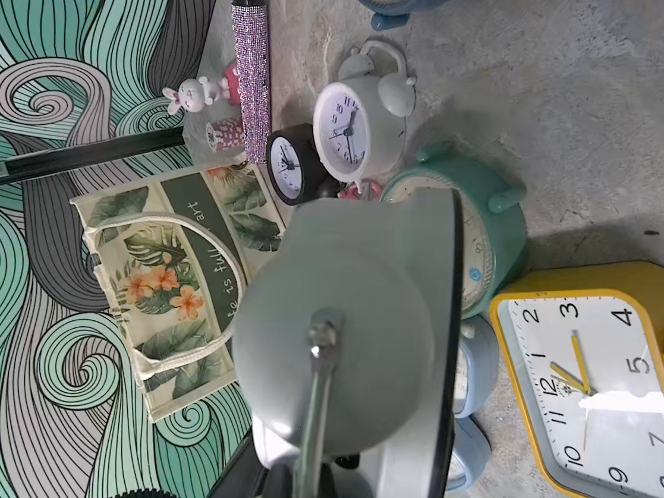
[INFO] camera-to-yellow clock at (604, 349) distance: 250 millimetres
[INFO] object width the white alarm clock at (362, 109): 87 millimetres
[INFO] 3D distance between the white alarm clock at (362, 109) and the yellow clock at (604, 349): 238 millimetres
